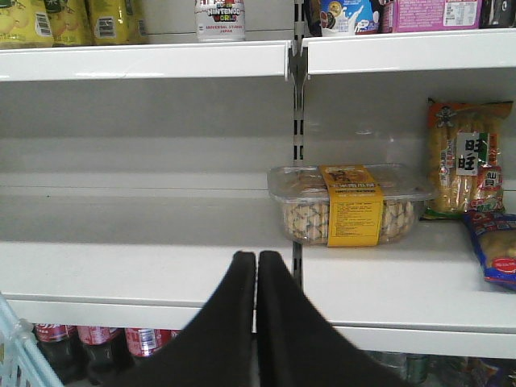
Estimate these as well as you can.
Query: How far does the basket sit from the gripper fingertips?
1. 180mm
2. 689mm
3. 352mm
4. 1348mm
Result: 3.
